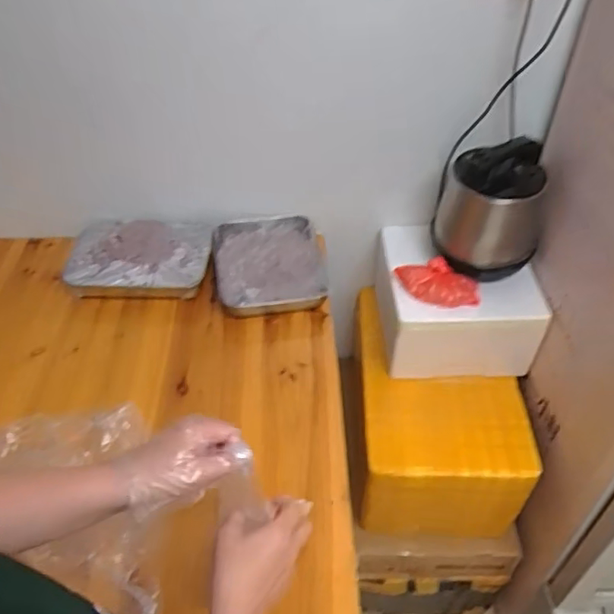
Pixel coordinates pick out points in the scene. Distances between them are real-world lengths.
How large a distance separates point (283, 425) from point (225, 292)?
0.271 m

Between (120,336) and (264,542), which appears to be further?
(120,336)

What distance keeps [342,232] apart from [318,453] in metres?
0.565

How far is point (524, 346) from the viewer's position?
1088mm

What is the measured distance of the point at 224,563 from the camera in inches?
20.71

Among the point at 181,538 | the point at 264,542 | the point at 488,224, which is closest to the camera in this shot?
the point at 264,542

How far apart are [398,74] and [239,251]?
442mm

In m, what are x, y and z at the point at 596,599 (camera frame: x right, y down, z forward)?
(0.529, 0.534, 1.044)

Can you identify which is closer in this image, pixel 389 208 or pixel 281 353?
pixel 281 353

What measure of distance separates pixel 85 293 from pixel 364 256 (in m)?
0.595

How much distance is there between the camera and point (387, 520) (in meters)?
1.099

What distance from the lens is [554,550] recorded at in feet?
3.653

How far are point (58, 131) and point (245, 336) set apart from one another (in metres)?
0.563

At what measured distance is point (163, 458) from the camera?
0.527 m

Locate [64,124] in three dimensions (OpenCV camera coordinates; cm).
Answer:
(-47.5, -35.8, 112.0)

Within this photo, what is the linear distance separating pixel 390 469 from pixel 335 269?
1.660ft

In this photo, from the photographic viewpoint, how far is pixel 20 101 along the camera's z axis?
1.084 meters

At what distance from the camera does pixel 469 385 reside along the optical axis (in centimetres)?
113.9

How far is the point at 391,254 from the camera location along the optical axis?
1244 mm

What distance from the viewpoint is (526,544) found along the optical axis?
114.3 cm

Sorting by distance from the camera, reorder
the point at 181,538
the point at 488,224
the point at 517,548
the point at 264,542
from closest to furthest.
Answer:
the point at 264,542
the point at 181,538
the point at 488,224
the point at 517,548

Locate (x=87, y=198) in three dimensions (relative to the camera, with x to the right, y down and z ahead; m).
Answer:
(-0.463, -0.229, 1.208)

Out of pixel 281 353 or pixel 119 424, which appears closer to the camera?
pixel 119 424
